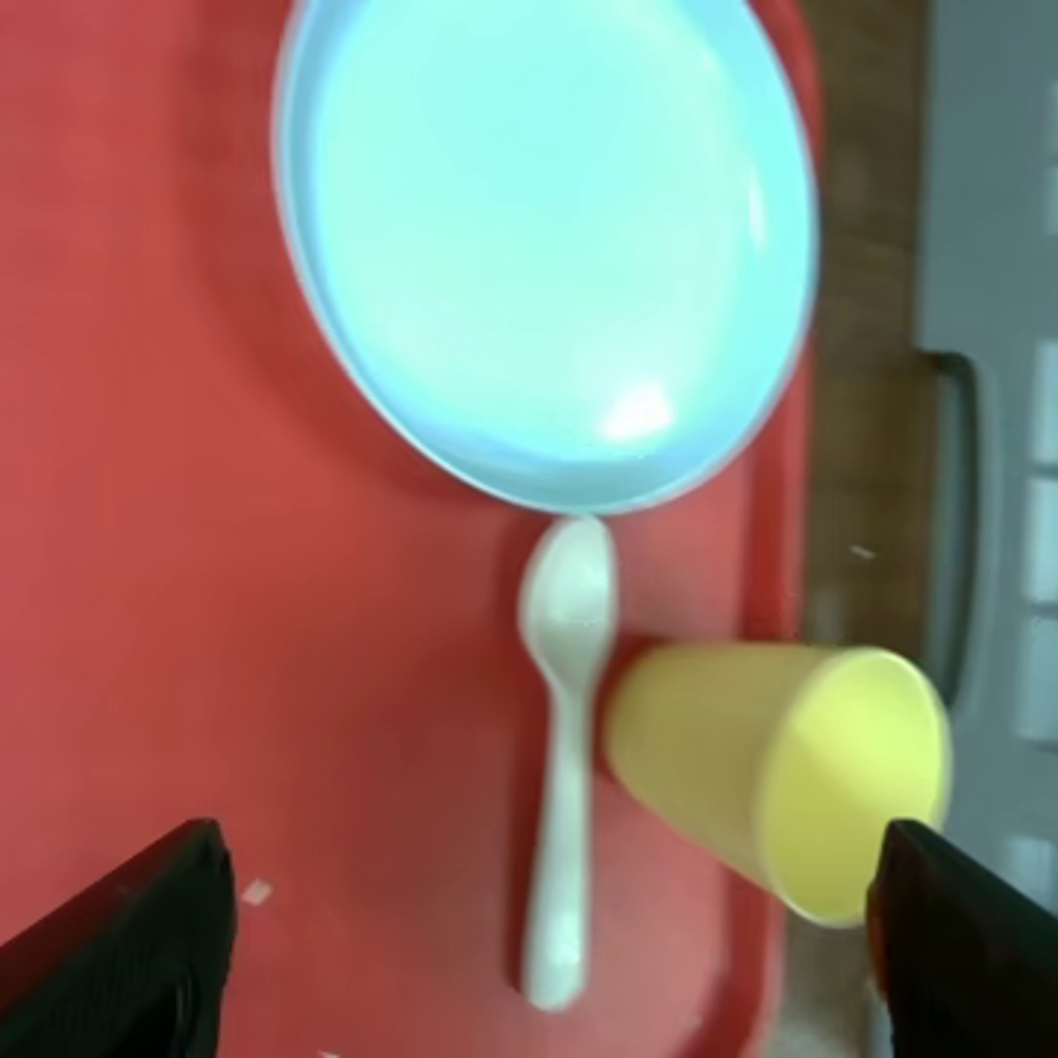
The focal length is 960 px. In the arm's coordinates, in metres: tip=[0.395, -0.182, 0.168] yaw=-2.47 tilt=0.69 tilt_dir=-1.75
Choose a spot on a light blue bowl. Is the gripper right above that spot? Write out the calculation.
Light blue bowl: at (545, 180)
Going straight down, the gripper lands at: (198, 643)
Offset right in the picture ~ 0.098 m
Offset up in the picture ~ 0.136 m
Picture right, in the arm's axes = (cos(yaw), sin(yaw)) = (cos(-2.47), sin(-2.47)) = (-0.783, -0.622)
Picture up, in the arm's axes = (-sin(yaw), cos(yaw)) = (0.622, -0.783)
Move = offset right * picture right + offset up * picture up = 0.098 * (-0.783, -0.622) + 0.136 * (0.622, -0.783) = (0.008, -0.167) m
Target = tip + move = (0.395, -0.182) + (0.008, -0.167) = (0.403, -0.349) m
Distance to move = sqrt(0.008**2 + (-0.167)**2) = 0.167 m
Lined up (within 0.02 m)? 0.167 >= 0.02, so no
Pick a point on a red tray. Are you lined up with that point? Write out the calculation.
Red tray: at (107, 598)
Going straight down, the gripper lands at: (198, 643)
Offset right in the picture ~ -0.022 m
Offset up in the picture ~ 0.012 m
Picture right, in the arm's axes = (cos(yaw), sin(yaw)) = (cos(-2.47), sin(-2.47)) = (-0.783, -0.622)
Picture up, in the arm's axes = (-sin(yaw), cos(yaw)) = (0.622, -0.783)
Move = offset right * picture right + offset up * picture up = -0.022 * (-0.783, -0.622) + 0.012 * (0.622, -0.783) = (0.025, 0.004) m
Target = tip + move = (0.395, -0.182) + (0.025, 0.004) = (0.420, -0.178) m
Distance to move = sqrt(0.025**2 + 0.004**2) = 0.025 m
Lined up (within 0.02 m)? 0.025 >= 0.02, so no
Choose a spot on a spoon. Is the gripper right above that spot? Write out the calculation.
Spoon: at (571, 592)
Going straight down, the gripper lands at: (198, 643)
Offset right in the picture ~ 0.108 m
Offset up in the picture ~ 0.010 m
Picture right, in the arm's axes = (cos(yaw), sin(yaw)) = (cos(-2.47), sin(-2.47)) = (-0.783, -0.622)
Picture up, in the arm's axes = (-sin(yaw), cos(yaw)) = (0.622, -0.783)
Move = offset right * picture right + offset up * picture up = 0.108 * (-0.783, -0.622) + 0.010 * (0.622, -0.783) = (-0.078, -0.075) m
Target = tip + move = (0.395, -0.182) + (-0.078, -0.075) = (0.317, -0.257) m
Distance to move = sqrt((-0.078)**2 + (-0.075)**2) = 0.108 m
Lined up (within 0.02 m)? 0.108 >= 0.02, so no
